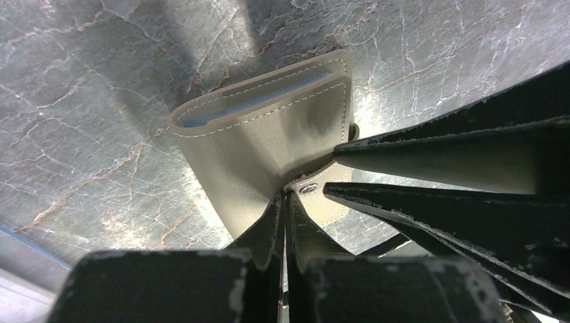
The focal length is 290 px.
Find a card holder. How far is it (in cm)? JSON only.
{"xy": [260, 130], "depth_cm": 11.7}
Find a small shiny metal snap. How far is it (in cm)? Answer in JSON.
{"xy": [309, 188], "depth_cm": 14.7}
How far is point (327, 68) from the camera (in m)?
0.13
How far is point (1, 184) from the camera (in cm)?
10.8
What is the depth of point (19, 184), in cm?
11.0
